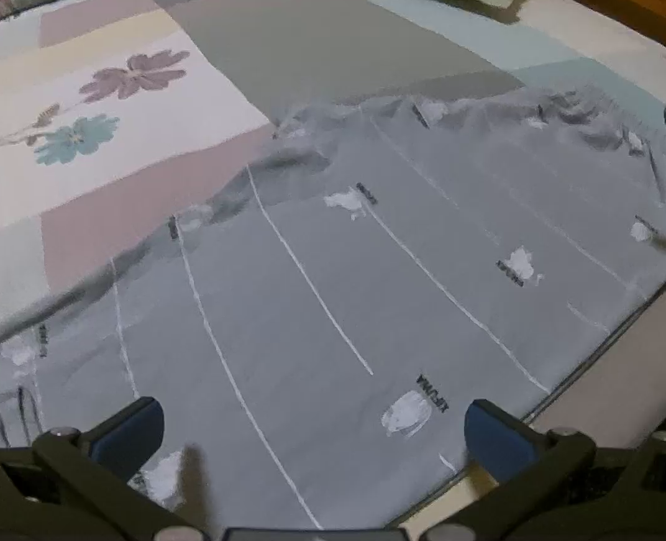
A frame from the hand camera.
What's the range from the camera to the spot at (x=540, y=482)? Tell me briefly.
The spot at (x=540, y=482) sits about 70 mm away.
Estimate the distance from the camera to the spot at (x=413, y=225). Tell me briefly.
Maybe 246 mm.
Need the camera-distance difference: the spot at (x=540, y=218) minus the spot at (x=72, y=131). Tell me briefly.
My estimate is -67 mm.
